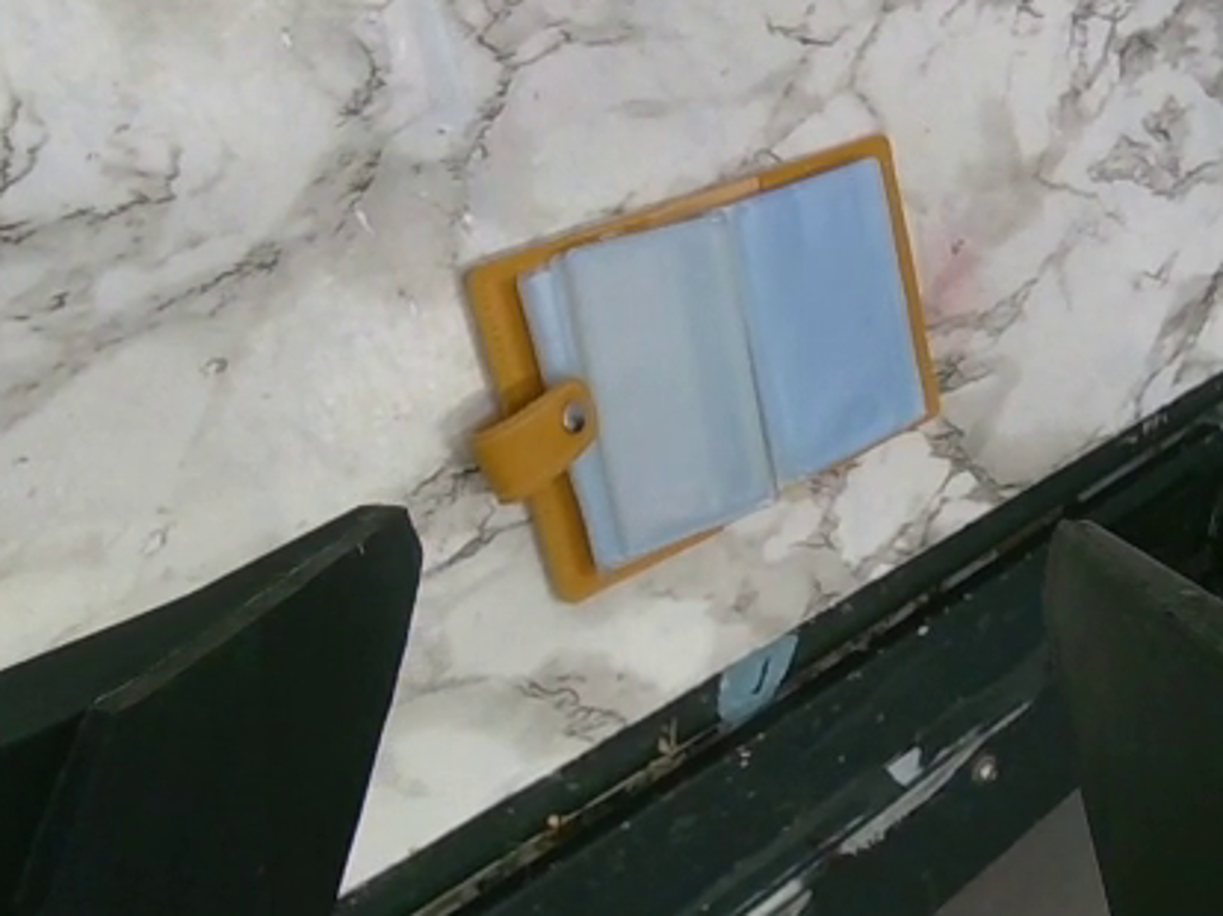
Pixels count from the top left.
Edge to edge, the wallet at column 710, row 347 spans 4 in.
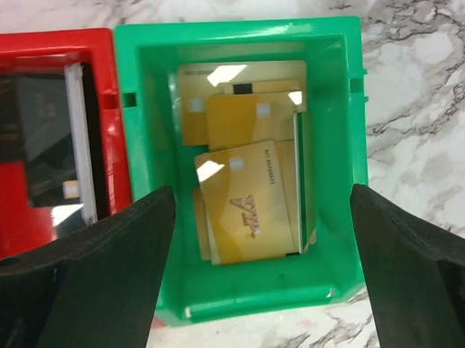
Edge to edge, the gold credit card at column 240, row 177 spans 2 in.
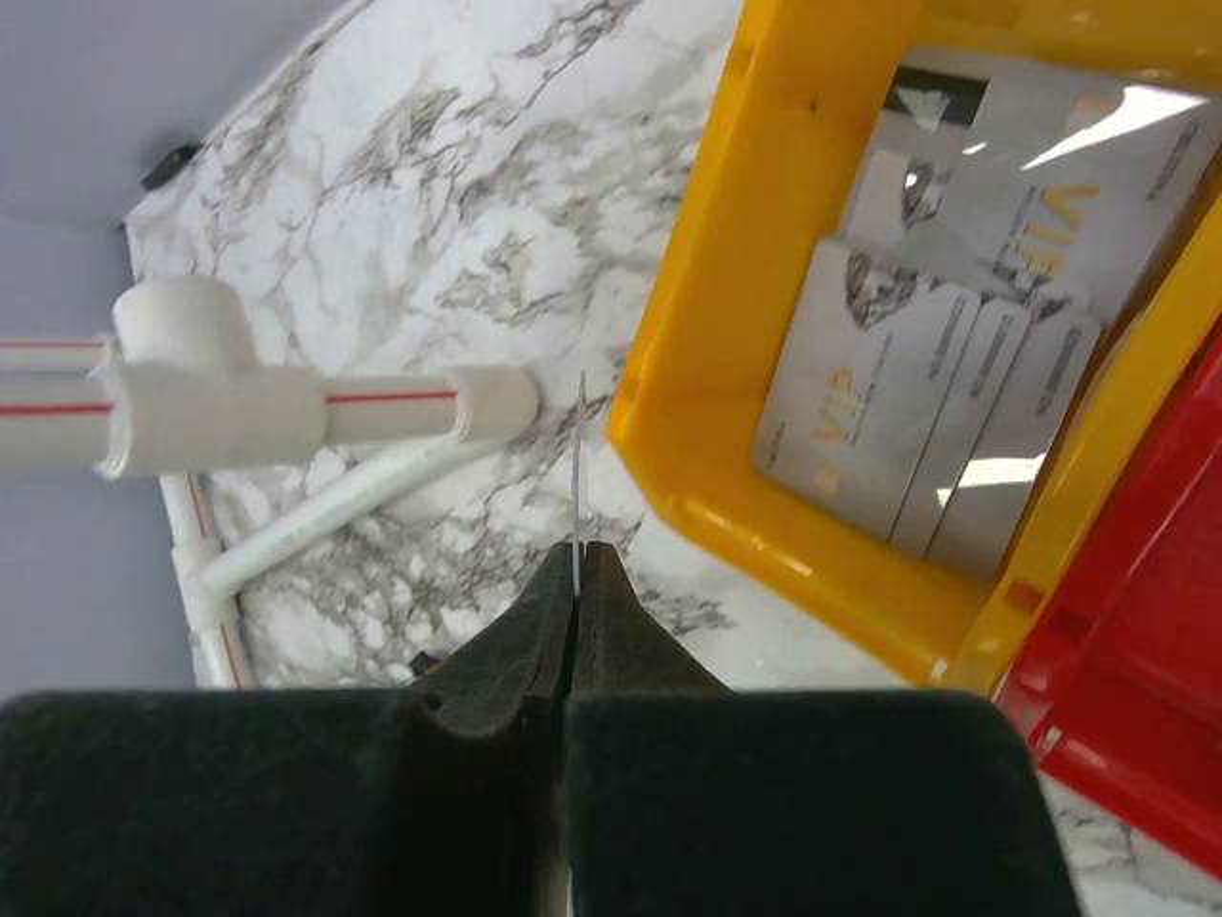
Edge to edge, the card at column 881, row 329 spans 2 in.
